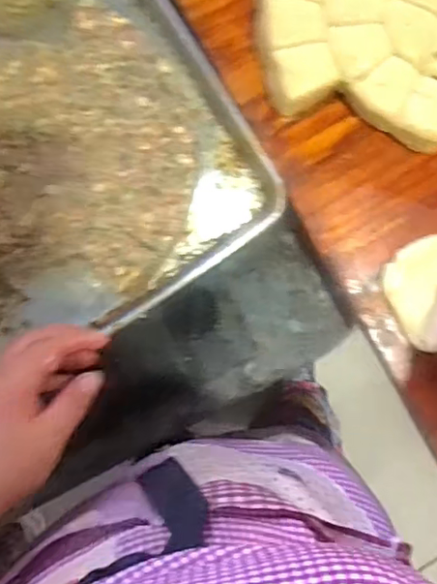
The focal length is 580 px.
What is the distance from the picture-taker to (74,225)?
1.813ft

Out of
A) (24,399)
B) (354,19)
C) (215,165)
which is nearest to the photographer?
(24,399)

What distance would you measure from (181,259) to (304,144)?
6.57 inches

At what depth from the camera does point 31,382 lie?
1.353 feet

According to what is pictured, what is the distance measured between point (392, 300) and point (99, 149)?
31.1 cm

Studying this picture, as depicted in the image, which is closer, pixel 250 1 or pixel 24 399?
pixel 24 399

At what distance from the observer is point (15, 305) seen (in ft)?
1.96

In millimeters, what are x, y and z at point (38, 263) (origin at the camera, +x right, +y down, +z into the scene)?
(-164, -27, 564)

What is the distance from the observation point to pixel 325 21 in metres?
0.53

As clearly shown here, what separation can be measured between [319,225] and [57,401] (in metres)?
0.29

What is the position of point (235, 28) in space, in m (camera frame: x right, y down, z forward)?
(0.018, -0.257, 0.559)

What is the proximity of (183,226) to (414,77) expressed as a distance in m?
0.27

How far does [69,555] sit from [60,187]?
31.2 cm

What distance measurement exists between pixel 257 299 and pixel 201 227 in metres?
0.10

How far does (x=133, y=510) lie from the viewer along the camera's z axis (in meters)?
0.39

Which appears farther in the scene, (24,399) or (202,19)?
(202,19)

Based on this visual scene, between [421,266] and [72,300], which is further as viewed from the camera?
[72,300]

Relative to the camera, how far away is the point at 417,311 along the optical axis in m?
0.55

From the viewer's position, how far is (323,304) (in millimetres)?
626

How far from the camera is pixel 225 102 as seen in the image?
551 millimetres

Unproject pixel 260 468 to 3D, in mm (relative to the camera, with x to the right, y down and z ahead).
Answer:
(37, 147, 493)

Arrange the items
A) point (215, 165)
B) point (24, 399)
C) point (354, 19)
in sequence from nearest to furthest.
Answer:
point (24, 399) → point (354, 19) → point (215, 165)

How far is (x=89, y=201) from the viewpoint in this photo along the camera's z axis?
1.779 feet
